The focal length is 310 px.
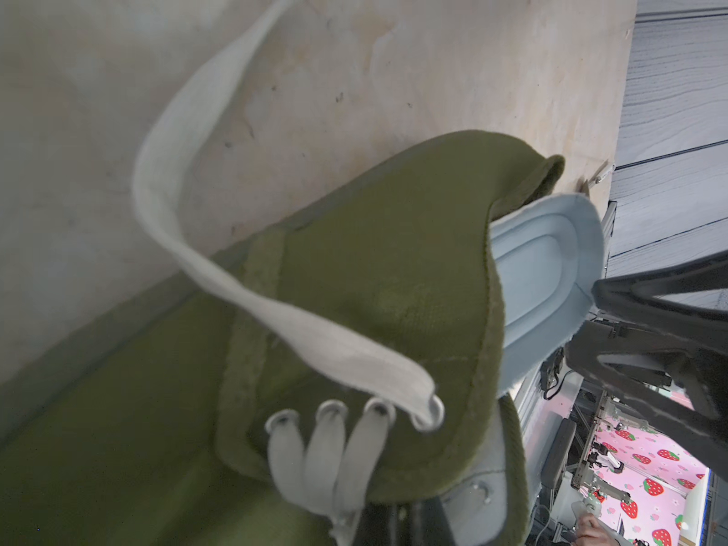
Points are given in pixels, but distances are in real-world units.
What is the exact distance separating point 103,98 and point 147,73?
0.011m

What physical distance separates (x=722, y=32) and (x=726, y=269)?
0.579 metres

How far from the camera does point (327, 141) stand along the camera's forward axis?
11.3 centimetres

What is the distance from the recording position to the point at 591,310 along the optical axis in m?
0.142

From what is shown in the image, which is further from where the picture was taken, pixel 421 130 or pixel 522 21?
pixel 522 21

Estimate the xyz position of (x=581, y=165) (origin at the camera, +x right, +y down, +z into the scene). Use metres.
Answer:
(0.271, -0.125, 0.361)

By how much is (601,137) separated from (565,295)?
0.407m

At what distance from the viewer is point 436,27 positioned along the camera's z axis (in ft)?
0.457

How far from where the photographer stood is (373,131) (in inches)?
4.99

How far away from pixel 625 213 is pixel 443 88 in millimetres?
661

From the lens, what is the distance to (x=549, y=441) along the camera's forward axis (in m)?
0.627

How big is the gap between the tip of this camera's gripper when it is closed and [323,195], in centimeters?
8.8

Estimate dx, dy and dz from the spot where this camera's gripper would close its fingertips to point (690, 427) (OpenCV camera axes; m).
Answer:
(0.130, 0.007, 0.022)

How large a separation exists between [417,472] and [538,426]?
57.5 centimetres

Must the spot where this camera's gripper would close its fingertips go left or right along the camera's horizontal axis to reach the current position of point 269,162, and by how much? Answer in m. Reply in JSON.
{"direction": "left", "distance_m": 0.038}

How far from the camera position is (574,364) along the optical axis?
0.475ft

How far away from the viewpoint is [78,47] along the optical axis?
0.232 ft

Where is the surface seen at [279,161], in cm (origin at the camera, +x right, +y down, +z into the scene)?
(-2.6, -3.3, 10.3)

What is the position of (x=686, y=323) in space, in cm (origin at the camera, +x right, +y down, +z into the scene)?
(12.4, 1.8, 10.5)

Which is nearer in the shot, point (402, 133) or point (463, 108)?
point (402, 133)

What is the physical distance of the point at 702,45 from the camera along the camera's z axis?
421 millimetres

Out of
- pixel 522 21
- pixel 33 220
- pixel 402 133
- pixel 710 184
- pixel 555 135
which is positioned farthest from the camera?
pixel 710 184

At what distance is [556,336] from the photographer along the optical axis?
0.426 ft

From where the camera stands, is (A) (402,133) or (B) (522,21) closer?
(A) (402,133)

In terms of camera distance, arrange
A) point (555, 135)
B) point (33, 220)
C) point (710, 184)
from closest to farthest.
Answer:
point (33, 220) < point (555, 135) < point (710, 184)

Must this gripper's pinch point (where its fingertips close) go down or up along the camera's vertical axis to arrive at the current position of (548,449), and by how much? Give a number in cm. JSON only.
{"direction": "down", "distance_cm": 32.8}
